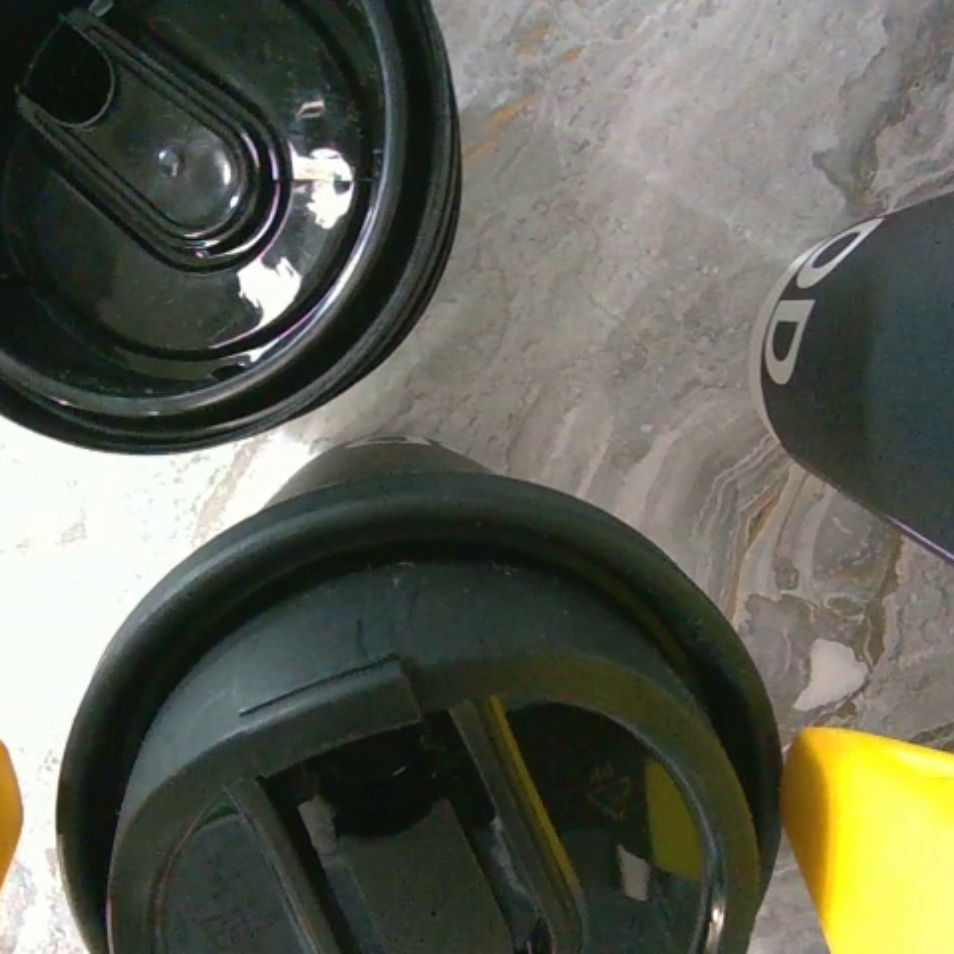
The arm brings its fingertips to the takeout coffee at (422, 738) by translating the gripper 2 mm to the right, 13 mm up and 8 mm back.
